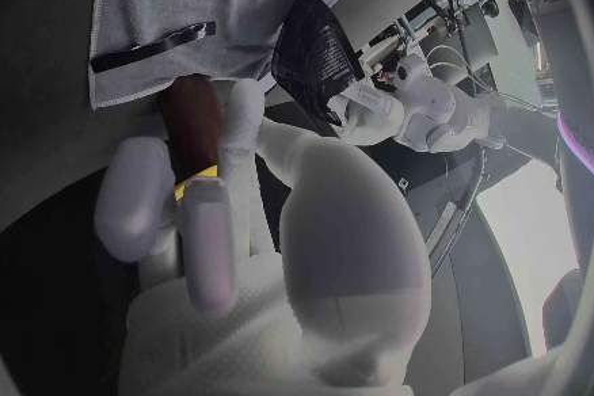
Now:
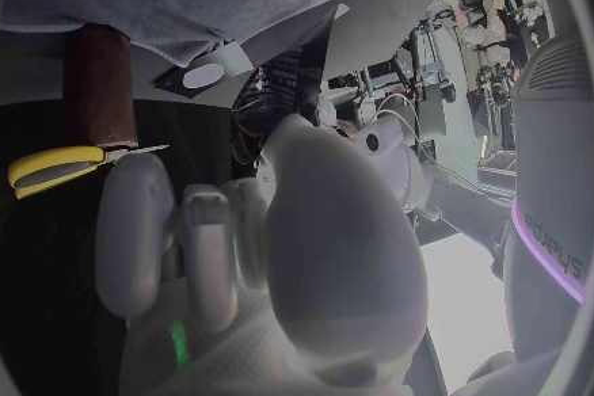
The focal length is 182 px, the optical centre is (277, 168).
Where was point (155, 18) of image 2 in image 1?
[228, 54]
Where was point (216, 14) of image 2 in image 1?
[274, 32]
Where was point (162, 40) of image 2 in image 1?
[235, 68]
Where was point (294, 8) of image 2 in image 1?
[333, 0]
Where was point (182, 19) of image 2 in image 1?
[248, 47]
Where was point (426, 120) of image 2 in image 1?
[475, 45]
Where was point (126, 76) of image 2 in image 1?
[220, 107]
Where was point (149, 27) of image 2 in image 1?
[225, 63]
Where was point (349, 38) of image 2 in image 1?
[381, 0]
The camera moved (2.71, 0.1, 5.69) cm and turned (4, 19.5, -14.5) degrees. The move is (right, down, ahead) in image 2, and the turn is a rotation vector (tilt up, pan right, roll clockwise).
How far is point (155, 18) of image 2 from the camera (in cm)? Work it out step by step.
In image 1: (228, 54)
Lens distortion: too large to triangulate
Depth by eye ≈ 14.9 cm
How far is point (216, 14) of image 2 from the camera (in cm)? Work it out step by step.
In image 1: (274, 32)
Lens distortion: too large to triangulate
Depth by eye ≈ 18.9 cm
